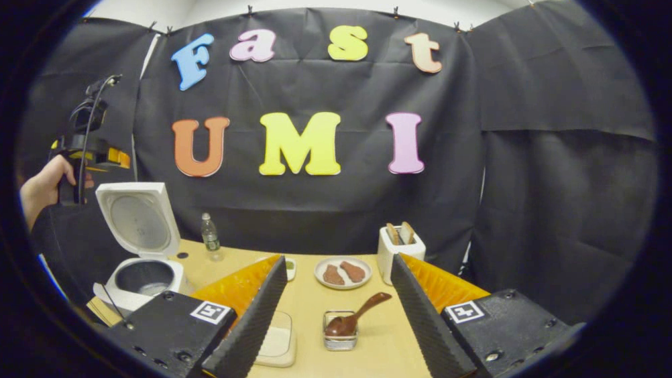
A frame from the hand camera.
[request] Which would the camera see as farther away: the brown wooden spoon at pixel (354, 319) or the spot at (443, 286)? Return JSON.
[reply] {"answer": "brown wooden spoon at pixel (354, 319)"}
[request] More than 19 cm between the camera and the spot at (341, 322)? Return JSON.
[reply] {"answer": true}
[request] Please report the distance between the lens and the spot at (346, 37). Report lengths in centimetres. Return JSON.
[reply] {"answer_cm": 84}
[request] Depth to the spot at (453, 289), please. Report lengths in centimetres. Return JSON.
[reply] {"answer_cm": 9}
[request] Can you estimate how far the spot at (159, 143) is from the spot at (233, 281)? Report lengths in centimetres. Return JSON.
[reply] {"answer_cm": 113}
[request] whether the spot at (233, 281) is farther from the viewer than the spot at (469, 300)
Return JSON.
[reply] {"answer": true}
